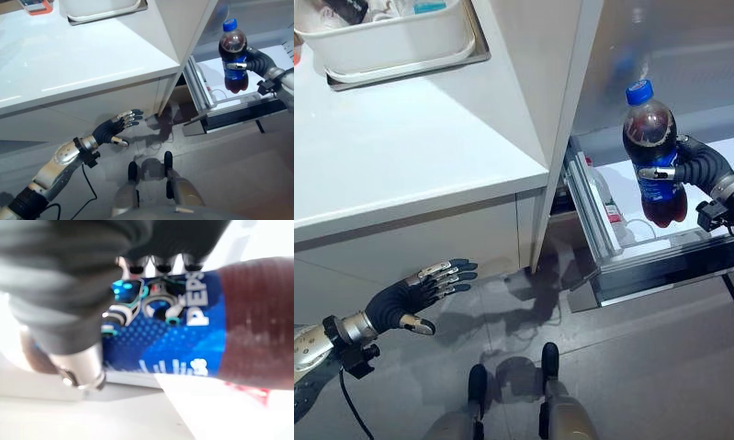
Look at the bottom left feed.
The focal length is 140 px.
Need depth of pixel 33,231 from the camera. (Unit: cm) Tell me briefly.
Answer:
Roughly 3.3 centimetres.
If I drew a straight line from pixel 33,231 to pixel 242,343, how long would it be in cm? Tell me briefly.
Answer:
Around 7.7 centimetres.
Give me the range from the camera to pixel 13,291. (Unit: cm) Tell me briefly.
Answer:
Close to 4.5 centimetres.
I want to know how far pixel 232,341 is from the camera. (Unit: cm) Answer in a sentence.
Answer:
I'd say 6.2 centimetres.
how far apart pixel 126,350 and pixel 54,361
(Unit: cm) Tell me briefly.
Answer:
3.6 centimetres or so.
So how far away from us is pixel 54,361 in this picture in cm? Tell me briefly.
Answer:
Maybe 7.1 centimetres.
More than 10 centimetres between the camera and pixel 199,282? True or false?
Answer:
false
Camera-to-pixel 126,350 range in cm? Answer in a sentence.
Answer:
I'd say 7.7 centimetres.
